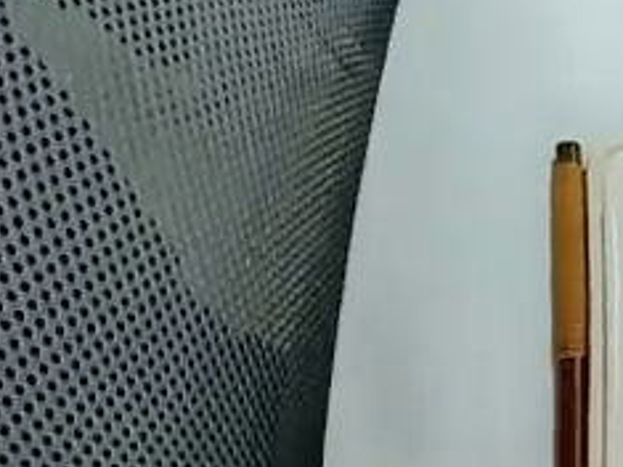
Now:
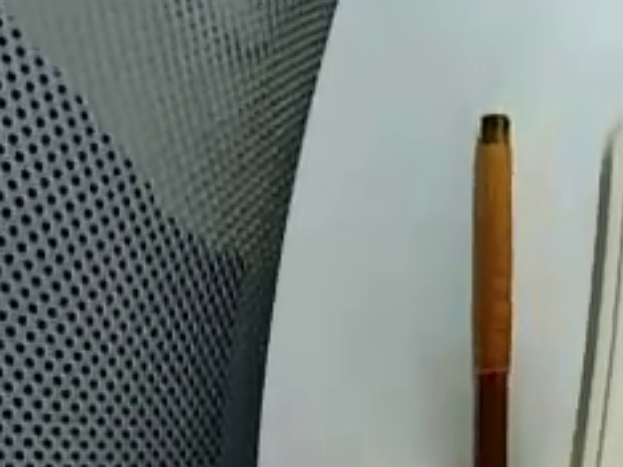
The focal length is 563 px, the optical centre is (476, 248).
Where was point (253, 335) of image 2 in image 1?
[309, 365]
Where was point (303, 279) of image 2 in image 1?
[362, 304]
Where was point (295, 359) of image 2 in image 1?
[356, 376]
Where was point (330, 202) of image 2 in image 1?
[385, 236]
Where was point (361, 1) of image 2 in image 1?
[403, 63]
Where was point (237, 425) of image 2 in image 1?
[293, 451]
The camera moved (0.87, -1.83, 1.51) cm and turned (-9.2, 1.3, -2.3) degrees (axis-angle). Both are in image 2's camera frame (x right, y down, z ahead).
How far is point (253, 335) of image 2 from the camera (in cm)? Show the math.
Same point in image 1: (309, 365)
Lens distortion: too large to triangulate
Depth ≈ 15.4 cm
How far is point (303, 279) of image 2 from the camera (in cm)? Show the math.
Same point in image 1: (362, 304)
Lens distortion: small
With the camera's turn undone = (362, 304) rotated by (9.2, -1.3, 2.3) degrees = (349, 209)
Parallax in y = 209 - 279 = -70 px
Pixels from centre = 209 - 248 = -39 px
Depth = (focal length · move down - pixels from centre · move ahead) / parallax = (563 · (-1.83) - (-39) · 1.51) / (-70) = (-1030.29 - (-58.89)) / (-70) = -971.4 / (-70) = 13.9 cm
